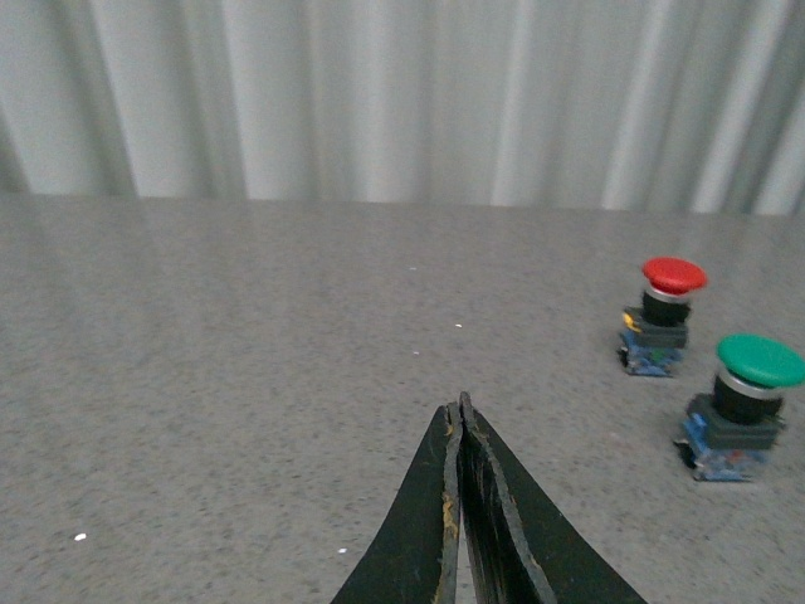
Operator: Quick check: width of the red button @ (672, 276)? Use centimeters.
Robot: Something like 3.8 cm.
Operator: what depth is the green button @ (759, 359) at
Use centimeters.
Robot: 24.0 cm.
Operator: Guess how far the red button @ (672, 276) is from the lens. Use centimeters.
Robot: Depth: 31.0 cm.
